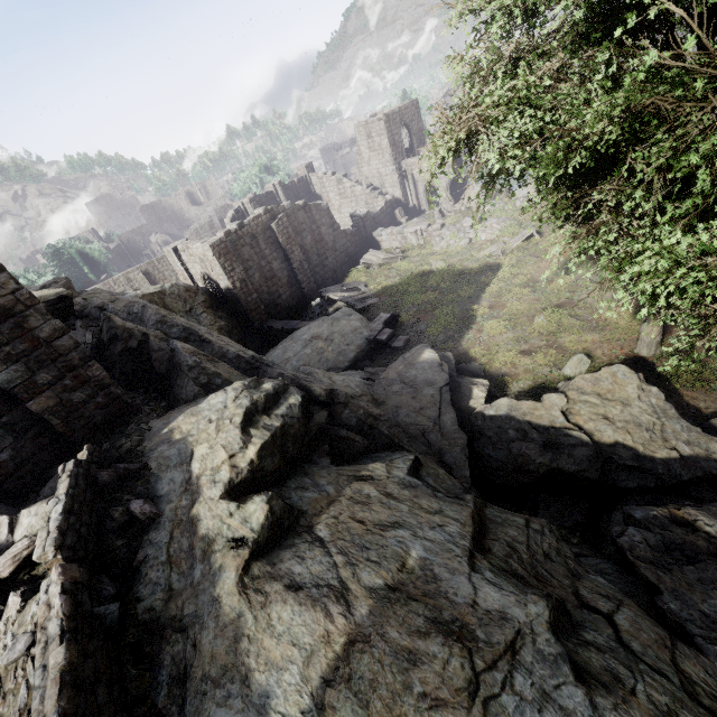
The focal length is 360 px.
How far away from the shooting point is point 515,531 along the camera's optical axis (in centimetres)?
481

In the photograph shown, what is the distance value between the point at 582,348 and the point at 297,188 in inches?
1313

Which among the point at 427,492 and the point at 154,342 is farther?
the point at 154,342

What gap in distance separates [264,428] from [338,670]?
406 centimetres

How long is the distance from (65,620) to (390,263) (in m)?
27.4

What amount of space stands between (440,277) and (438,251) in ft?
16.0

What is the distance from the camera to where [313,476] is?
6.41 m

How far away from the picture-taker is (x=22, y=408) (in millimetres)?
6738

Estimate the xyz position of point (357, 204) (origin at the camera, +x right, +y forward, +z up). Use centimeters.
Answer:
(-6, 3706, 1593)

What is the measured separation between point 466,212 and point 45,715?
35202 mm

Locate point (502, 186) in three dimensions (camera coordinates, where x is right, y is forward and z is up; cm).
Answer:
(376, 938, 450)

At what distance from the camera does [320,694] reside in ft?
10.1

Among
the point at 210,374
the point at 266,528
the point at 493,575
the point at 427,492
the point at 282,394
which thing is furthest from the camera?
the point at 210,374

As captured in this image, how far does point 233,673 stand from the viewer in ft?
11.4

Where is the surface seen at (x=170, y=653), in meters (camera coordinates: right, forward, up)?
(-2.08, 3.97, -3.27)

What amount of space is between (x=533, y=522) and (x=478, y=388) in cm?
724

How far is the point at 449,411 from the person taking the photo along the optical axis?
1098cm

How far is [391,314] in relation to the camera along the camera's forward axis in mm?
19750

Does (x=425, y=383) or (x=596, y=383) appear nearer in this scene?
(x=596, y=383)

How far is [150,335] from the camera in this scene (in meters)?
9.94

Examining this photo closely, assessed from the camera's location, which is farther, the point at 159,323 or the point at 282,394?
the point at 159,323

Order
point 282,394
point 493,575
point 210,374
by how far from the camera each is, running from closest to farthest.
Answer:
point 493,575 → point 282,394 → point 210,374

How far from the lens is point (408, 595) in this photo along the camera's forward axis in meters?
3.67
